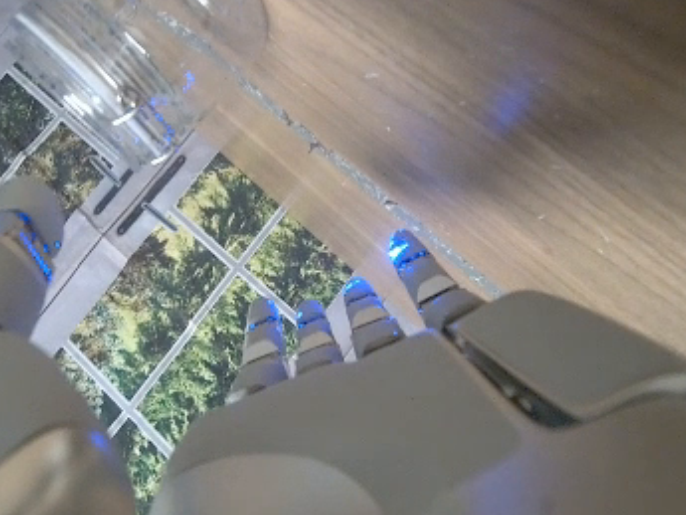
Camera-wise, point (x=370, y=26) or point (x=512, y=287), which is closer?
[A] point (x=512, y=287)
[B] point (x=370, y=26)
[B] point (x=370, y=26)
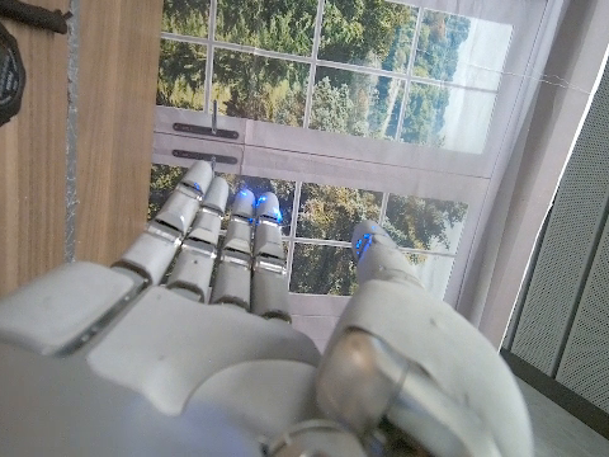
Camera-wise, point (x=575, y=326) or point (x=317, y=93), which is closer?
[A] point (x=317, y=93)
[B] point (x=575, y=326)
[A] point (x=317, y=93)
